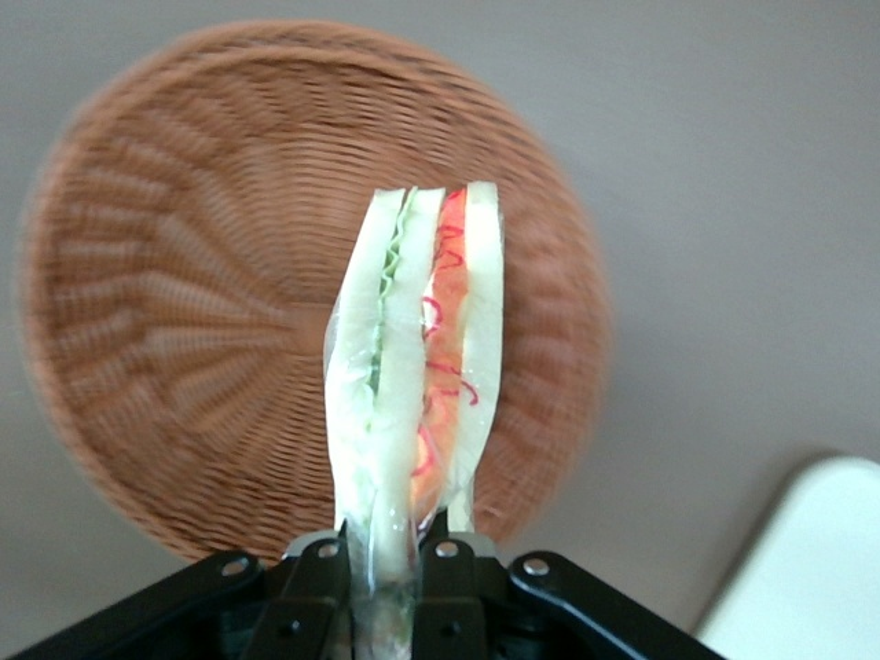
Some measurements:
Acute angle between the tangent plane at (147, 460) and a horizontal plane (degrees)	57°
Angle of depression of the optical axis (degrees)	78°
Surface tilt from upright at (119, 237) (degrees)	32°
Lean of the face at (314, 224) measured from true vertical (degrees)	88°
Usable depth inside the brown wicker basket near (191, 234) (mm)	51 millimetres
